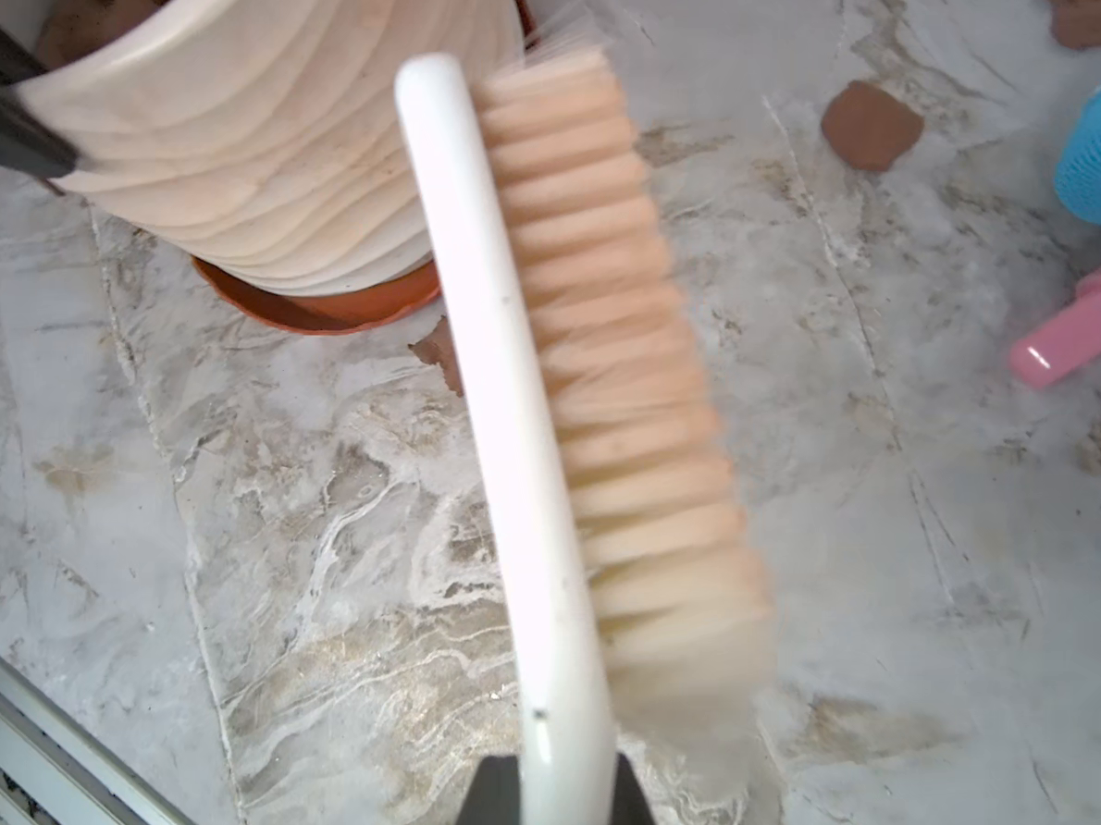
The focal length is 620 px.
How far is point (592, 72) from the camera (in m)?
0.090
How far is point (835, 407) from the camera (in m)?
0.269
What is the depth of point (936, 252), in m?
0.268
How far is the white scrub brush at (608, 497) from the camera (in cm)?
7.4
